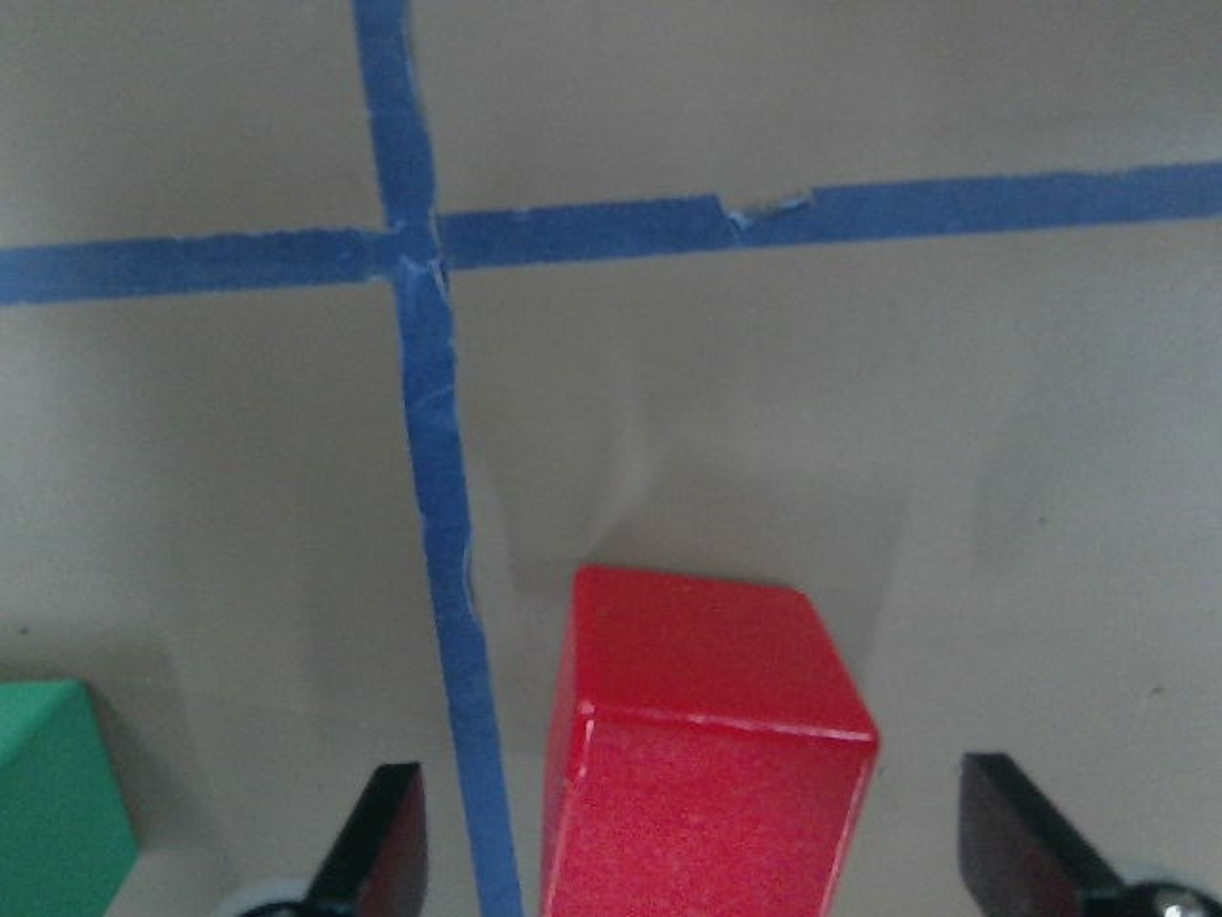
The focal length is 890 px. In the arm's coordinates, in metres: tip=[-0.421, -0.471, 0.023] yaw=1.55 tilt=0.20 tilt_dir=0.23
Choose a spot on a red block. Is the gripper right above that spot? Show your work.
Red block: pixel (715, 749)
Going straight down, the gripper lands at: (684, 779)
Offset right in the image ≈ 0.003 m
Offset up in the image ≈ 0.018 m
Image right, in the arm's axes = (cos(yaw), sin(yaw)) = (cos(1.55), sin(1.55)) = (0.021, 1.000)
Image up, in the arm's axes = (-sin(yaw), cos(yaw)) = (-1.000, 0.021)
Move = offset right × image right + offset up × image up = 0.003 × (0.021, 1.000) + 0.018 × (-1.000, 0.021) = (-0.018, 0.003) m
Goal = tip + move = (-0.421, -0.471) + (-0.018, 0.003) = (-0.439, -0.468) m
Distance to move = √((-0.018)² + 0.003²) = 0.018 m
Lined up (within 0.02 m)? 0.018 < 0.02, so yes
